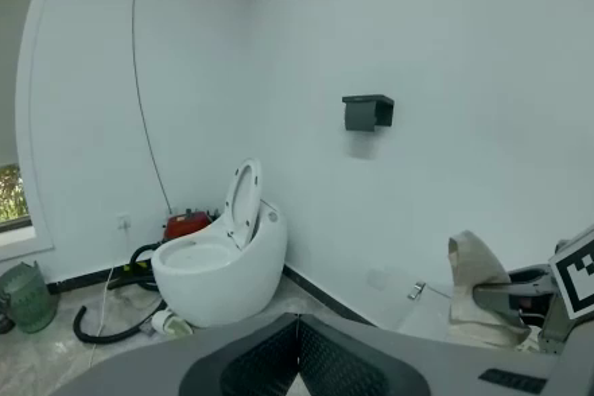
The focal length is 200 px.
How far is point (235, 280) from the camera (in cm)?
86.4
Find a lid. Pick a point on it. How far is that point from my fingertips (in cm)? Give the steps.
Where the fingertips would meet: pixel (311, 303), depth ≈ 11.0 cm
Lid: pixel (236, 214), depth ≈ 107.5 cm
Ahead = object depth - fingertip depth = 107.5 - 11.0 = 96.5 cm
Right of the fingertips ≈ -33.9 cm
Down from the fingertips ≈ -3.0 cm
Distance = √(ahead² + right² + down²) = √(96.5² + (-33.9)² + (-3.0)²) = 102.3 cm
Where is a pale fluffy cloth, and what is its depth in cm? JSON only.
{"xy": [476, 266], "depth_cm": 21.5}
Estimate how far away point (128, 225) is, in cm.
120.2
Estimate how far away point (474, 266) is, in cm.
21.5
